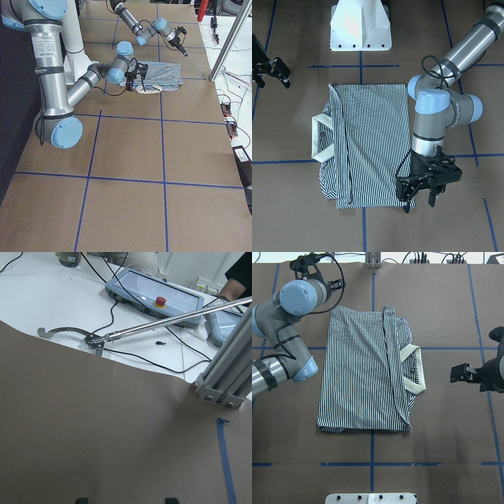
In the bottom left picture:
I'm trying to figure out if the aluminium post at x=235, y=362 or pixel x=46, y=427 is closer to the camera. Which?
Pixel x=46, y=427 is nearer.

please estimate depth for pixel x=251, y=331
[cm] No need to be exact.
Around 29 cm.

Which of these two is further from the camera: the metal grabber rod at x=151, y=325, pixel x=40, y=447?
The metal grabber rod at x=151, y=325 is further away.

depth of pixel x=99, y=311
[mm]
I'd say 679 mm.

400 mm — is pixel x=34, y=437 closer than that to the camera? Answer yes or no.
Yes.

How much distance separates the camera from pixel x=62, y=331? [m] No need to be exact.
About 0.55 m.

